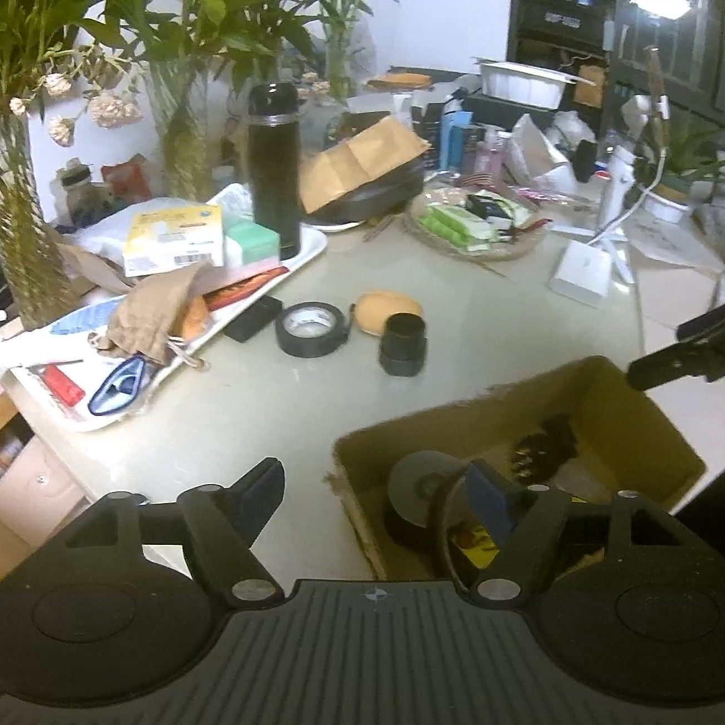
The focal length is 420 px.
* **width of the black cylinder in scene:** 44 mm.
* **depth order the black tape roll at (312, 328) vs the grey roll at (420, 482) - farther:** The black tape roll.
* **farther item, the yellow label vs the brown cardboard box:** The brown cardboard box.
